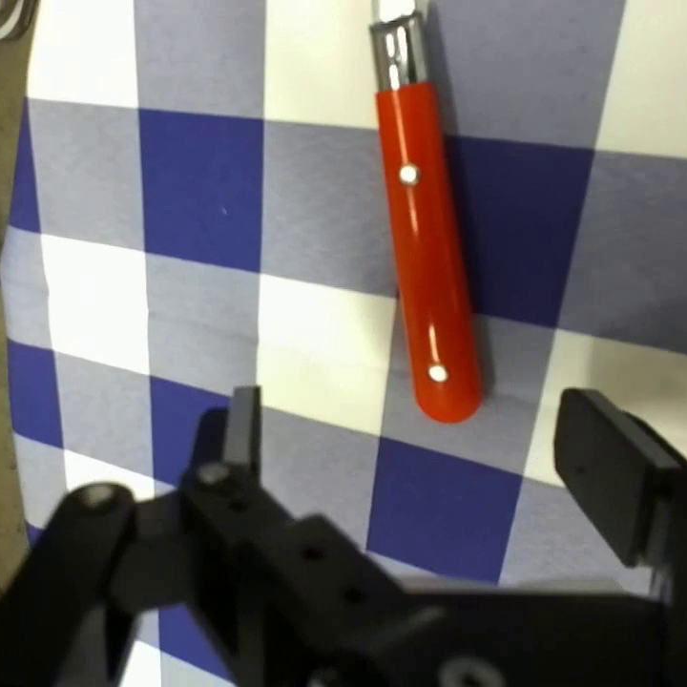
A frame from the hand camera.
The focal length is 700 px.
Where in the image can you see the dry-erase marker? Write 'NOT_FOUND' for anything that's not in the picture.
NOT_FOUND
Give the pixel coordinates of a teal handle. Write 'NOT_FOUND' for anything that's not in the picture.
NOT_FOUND
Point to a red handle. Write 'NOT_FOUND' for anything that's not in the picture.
431,258
